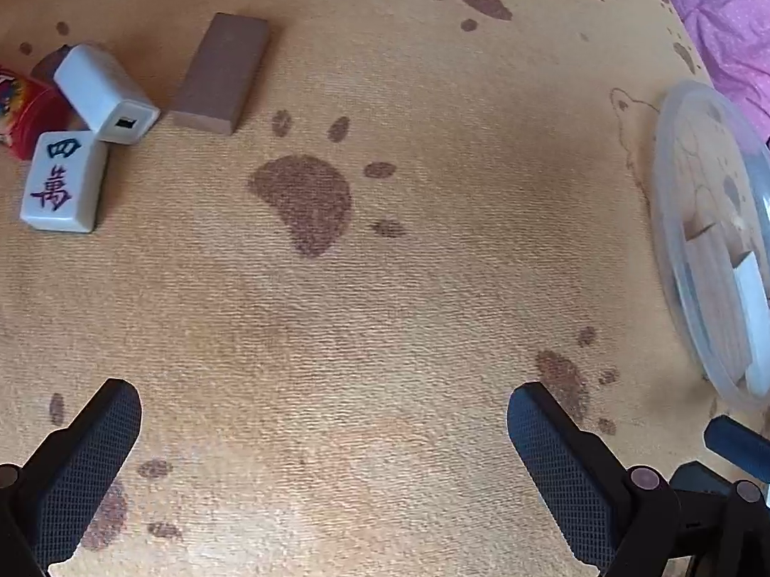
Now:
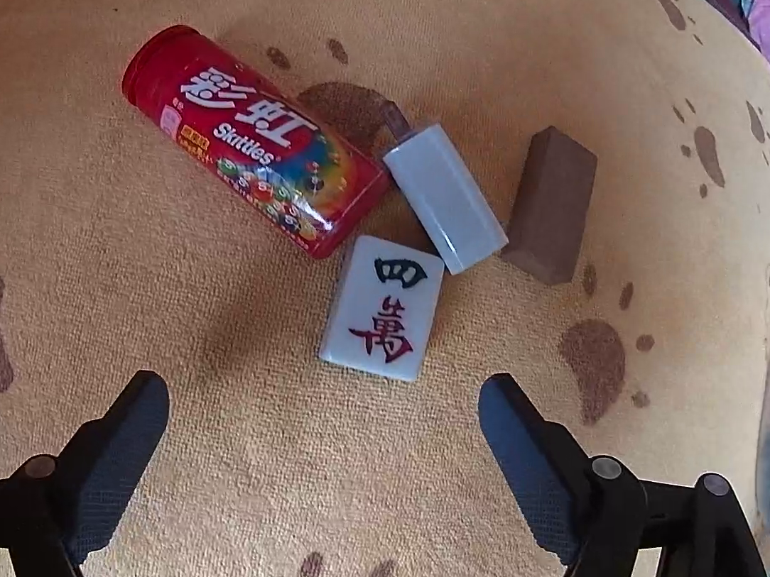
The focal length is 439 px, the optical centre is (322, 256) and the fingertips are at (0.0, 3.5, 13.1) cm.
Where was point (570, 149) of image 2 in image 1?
[233, 23]
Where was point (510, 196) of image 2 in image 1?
[181, 77]
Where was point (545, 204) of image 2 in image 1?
[199, 70]
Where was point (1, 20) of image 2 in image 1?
out of view
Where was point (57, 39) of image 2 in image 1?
out of view
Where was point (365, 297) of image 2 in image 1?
[41, 171]
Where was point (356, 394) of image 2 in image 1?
[65, 252]
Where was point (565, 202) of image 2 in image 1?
[222, 63]
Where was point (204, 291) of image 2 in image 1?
out of view
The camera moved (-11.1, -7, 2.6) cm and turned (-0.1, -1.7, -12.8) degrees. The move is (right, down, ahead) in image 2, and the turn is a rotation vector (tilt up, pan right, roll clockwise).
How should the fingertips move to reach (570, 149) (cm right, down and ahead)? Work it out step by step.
Same point in image 1: (233, 23)
Lens distortion: too large to triangulate
Estimated depth ≈ 15.3 cm
Right of the camera ≈ 10.0 cm
Down from the camera ≈ -4.3 cm
From the fingertips = (right, down, depth) - fingertips = (10.0, -4.3, 15.3) - (0.0, 3.5, 13.1) = (10.0, -7.8, 2.2) cm
Between the fingers? no
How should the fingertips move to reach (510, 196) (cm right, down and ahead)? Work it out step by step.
Same point in image 1: (181, 77)
Lens distortion: too large to triangulate
Estimated depth ≈ 16.0 cm
Right of the camera ≈ 7.4 cm
Down from the camera ≈ -2.3 cm
From the fingertips = (right, down, depth) - fingertips = (7.4, -2.3, 16.0) - (0.0, 3.5, 13.1) = (7.4, -5.8, 2.9) cm
Between the fingers? no
